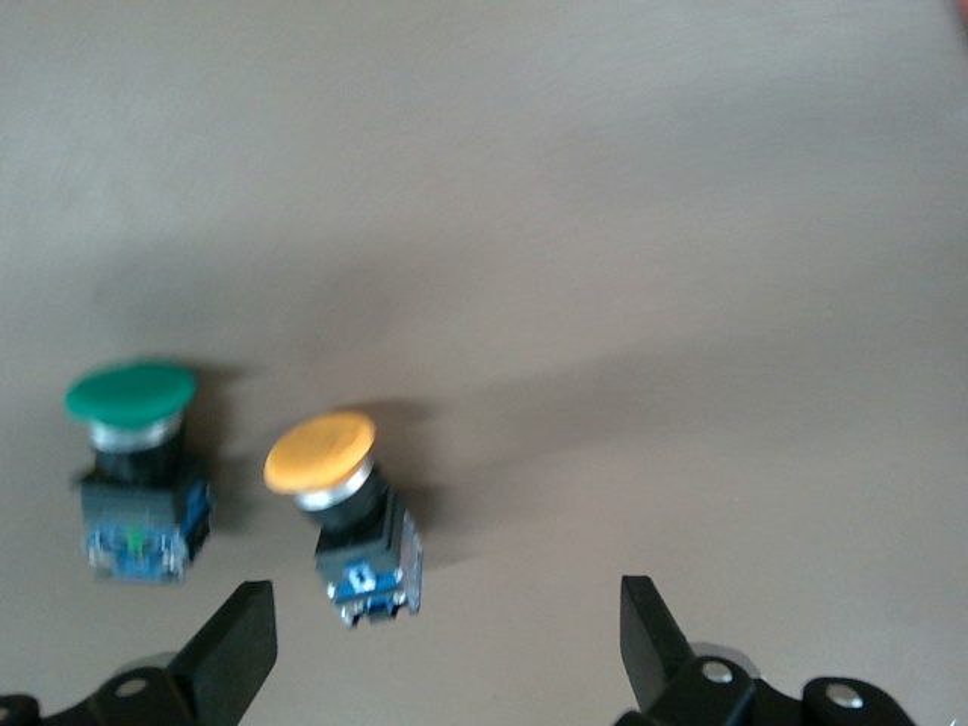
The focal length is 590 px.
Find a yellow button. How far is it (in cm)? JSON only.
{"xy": [318, 454], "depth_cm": 20.2}
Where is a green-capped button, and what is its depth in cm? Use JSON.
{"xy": [132, 394], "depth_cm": 20.0}
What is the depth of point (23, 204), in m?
0.20
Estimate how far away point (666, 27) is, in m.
0.19
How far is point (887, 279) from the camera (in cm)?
21.9
